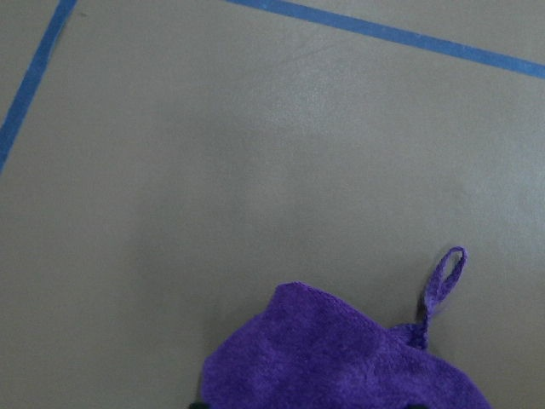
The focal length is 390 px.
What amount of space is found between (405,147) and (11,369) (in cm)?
22.9

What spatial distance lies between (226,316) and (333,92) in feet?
0.458

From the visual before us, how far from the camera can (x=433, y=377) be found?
0.157m

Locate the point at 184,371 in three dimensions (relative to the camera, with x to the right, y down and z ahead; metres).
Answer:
(-0.042, 0.080, 0.187)

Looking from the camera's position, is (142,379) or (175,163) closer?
(142,379)

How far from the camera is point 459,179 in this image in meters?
0.224

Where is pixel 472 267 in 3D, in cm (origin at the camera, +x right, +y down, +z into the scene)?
(10.7, 3.4, 21.2)

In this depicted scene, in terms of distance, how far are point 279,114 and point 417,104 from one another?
8.3 centimetres

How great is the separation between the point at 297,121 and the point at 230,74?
1.89 inches

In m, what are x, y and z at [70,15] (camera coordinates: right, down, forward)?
(-0.119, -0.110, 0.230)

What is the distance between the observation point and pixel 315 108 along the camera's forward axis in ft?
0.747

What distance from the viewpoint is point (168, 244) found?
0.201m

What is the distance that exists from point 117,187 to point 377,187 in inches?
5.53

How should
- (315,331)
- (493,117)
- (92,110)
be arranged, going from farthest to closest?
(493,117) → (92,110) → (315,331)

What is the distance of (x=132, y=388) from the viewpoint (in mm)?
183

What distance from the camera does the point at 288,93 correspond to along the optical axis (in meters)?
0.229

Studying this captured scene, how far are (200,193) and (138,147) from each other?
0.139 ft

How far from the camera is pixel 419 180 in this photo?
0.222m

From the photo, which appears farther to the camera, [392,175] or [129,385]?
[392,175]

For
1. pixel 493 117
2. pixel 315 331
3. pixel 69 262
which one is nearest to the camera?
pixel 315 331

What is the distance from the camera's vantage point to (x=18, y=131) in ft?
0.687

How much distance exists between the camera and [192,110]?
221mm

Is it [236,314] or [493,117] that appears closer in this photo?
[236,314]
